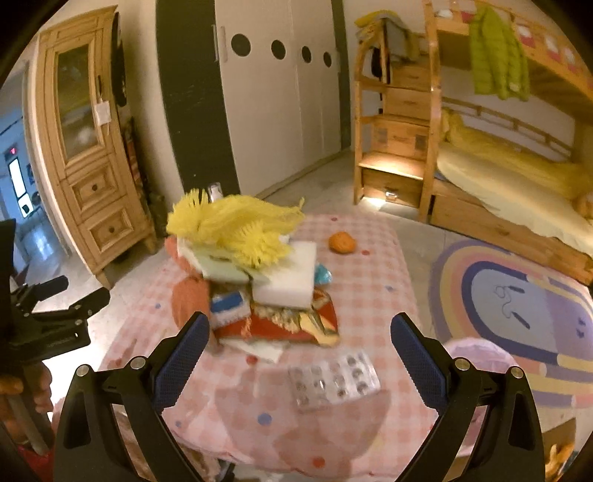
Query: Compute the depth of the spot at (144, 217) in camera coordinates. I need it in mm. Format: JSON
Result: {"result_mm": 1068}
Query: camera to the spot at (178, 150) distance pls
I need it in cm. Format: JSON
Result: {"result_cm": 95.9}
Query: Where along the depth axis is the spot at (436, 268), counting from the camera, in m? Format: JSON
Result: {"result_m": 0.960}
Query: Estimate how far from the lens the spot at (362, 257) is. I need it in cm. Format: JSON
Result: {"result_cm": 43.0}
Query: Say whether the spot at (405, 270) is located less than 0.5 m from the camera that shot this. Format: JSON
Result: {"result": true}
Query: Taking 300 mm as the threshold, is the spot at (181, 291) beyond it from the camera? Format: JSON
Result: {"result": false}
